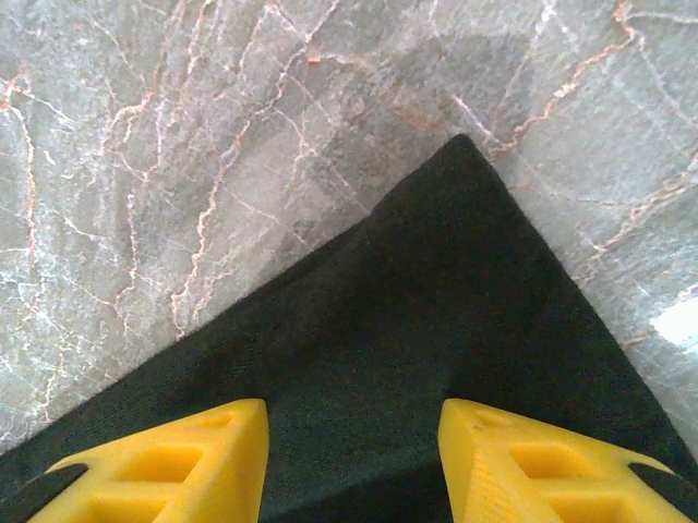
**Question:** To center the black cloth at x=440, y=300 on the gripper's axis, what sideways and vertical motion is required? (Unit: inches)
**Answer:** right 0.6 inches, up 1.1 inches

